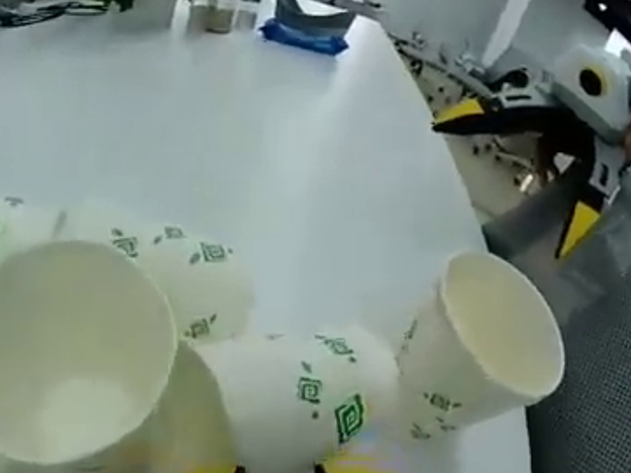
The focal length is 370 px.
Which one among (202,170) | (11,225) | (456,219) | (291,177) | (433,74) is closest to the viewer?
(11,225)

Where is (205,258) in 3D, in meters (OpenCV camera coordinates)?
(-0.045, 0.009, 0.150)

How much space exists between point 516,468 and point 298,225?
0.233m

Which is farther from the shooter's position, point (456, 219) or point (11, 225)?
point (456, 219)

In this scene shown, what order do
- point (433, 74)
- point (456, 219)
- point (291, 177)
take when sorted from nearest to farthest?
point (291, 177) → point (456, 219) → point (433, 74)

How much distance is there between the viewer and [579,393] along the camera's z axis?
0.225 meters

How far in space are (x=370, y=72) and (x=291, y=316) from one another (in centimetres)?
62.5

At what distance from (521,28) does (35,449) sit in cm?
524.9

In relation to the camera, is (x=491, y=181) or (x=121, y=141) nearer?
(x=121, y=141)

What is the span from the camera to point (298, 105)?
448mm

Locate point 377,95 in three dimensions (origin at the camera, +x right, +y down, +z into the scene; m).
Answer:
(0.107, -0.238, 0.589)

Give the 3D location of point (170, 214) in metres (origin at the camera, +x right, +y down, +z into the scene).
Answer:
(-0.100, -0.017, 0.244)

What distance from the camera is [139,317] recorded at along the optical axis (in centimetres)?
9.4

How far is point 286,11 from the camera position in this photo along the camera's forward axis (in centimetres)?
65.5

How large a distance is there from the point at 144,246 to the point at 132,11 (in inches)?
26.21

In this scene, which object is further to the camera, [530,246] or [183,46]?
[183,46]

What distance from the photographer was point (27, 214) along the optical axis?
135 millimetres

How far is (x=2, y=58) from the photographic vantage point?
1.309 ft

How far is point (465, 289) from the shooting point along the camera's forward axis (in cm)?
16.5

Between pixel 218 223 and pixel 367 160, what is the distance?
0.200 m

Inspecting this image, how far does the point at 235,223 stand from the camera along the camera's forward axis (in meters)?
0.257

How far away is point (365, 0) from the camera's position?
2.860 m

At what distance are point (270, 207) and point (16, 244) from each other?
18.5 cm
